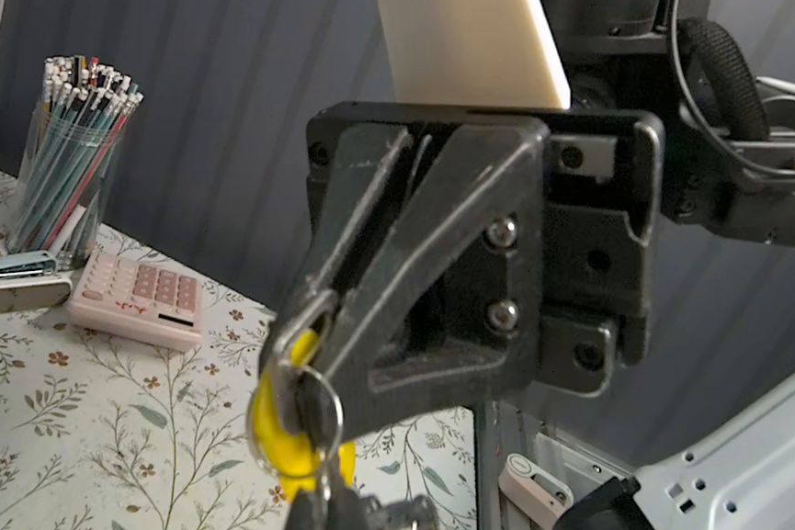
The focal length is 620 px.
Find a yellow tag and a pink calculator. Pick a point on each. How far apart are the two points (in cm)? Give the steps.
Yellow tag: pixel (288, 446), depth ≈ 11.9 cm
Pink calculator: pixel (134, 298), depth ≈ 59.0 cm
Offset in the image plane ≈ 18.2 cm
Depth offset = 59.0 - 11.9 = 47.1 cm
Distance = sqrt(offset in the image plane^2 + depth offset^2) = sqrt(18.2^2 + 47.1^2) = 50.5 cm
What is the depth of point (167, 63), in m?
0.718
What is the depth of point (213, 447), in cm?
50.3
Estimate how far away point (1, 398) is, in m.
0.466
